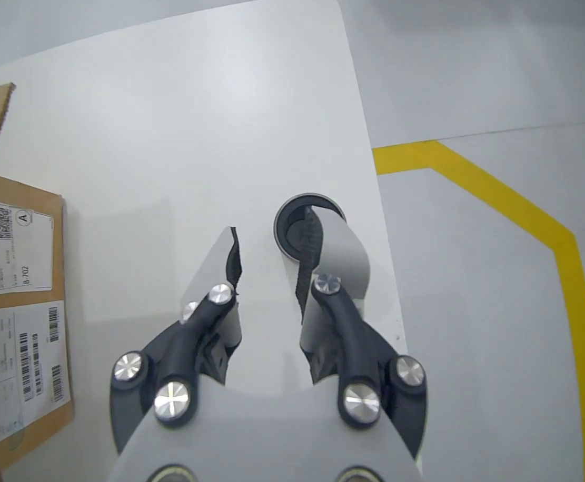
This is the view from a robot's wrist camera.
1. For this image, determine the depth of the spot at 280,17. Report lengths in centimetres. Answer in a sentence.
In camera coordinates, the spot at 280,17 has a depth of 26.4 cm.
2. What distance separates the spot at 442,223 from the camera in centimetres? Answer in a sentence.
From the viewpoint of this photo, the spot at 442,223 is 83.7 cm away.
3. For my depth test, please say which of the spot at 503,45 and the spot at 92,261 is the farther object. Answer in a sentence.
Between the spot at 503,45 and the spot at 92,261, the greater distance from the camera belongs to the spot at 503,45.
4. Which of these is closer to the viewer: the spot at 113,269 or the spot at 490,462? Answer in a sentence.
Out of the spot at 113,269 and the spot at 490,462, closest to the camera is the spot at 113,269.
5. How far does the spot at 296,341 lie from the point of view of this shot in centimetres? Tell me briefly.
The spot at 296,341 is at a depth of 23.4 cm.
